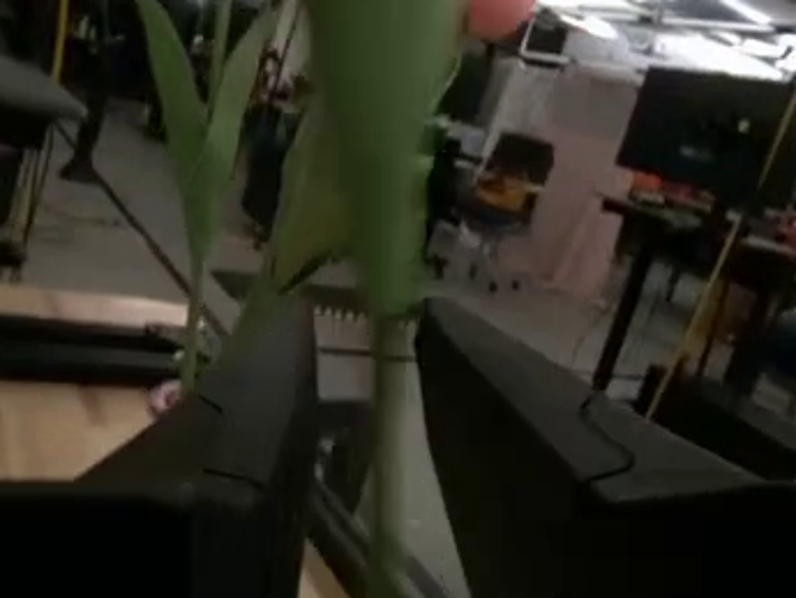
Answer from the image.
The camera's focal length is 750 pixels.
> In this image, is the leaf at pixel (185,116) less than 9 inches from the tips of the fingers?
Yes.
